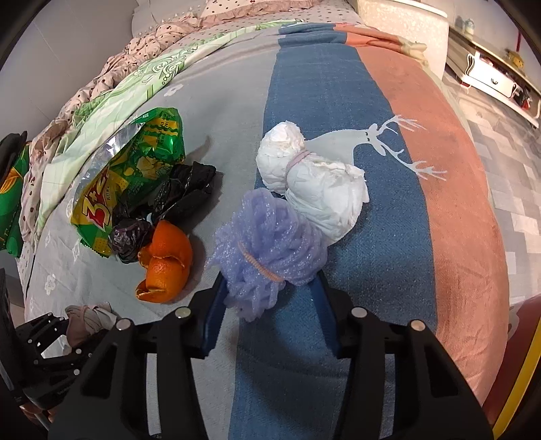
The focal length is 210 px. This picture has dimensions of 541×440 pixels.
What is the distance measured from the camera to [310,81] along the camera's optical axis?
0.208 meters

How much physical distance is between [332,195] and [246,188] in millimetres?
82

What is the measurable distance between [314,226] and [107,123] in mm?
570

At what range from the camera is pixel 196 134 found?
226mm

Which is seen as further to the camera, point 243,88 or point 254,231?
point 243,88

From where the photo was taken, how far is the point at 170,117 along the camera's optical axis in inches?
6.57

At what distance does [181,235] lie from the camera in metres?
0.147

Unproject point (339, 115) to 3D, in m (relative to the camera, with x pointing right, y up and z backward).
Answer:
(0.063, 0.097, -0.170)

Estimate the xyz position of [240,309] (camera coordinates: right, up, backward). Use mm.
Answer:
(-17, -47, -103)

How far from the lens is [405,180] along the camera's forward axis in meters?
0.129

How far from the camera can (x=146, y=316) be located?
0.473ft

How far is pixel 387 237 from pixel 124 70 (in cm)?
132.4

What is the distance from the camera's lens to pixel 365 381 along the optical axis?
43 millimetres

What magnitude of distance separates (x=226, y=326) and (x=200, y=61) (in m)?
0.533

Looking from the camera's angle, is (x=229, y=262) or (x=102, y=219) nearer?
(x=229, y=262)

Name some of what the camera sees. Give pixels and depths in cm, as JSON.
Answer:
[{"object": "orange peel", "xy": [166, 264], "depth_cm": 13.6}, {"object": "green foil snack bag", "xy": [128, 176], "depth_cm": 18.1}, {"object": "crumpled black bag", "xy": [176, 200], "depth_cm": 15.4}]

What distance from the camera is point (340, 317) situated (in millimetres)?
75

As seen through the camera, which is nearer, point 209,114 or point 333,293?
point 333,293
